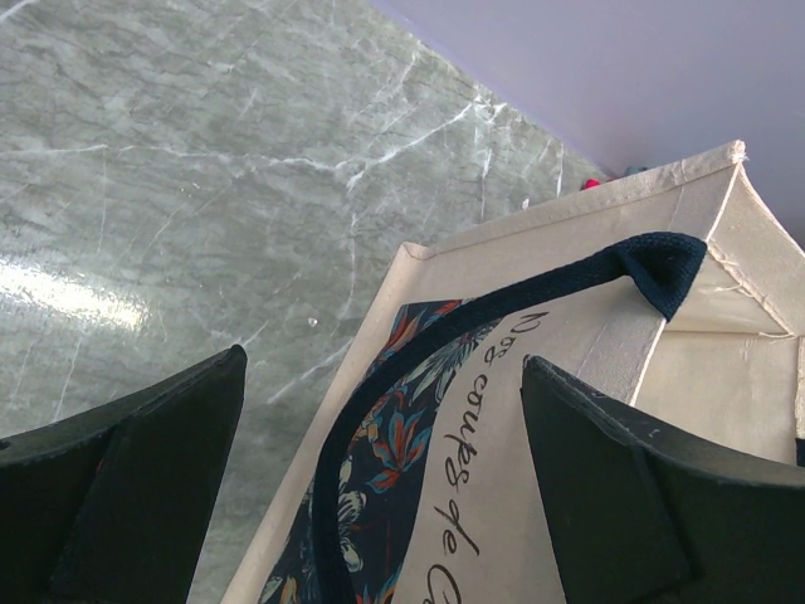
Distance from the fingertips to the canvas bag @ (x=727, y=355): ten inches.
